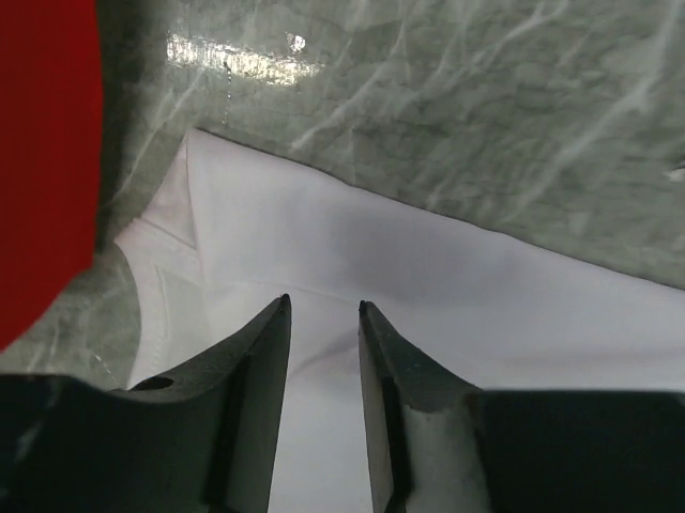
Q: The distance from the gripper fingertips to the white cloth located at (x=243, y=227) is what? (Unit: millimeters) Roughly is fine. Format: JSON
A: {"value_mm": 63}
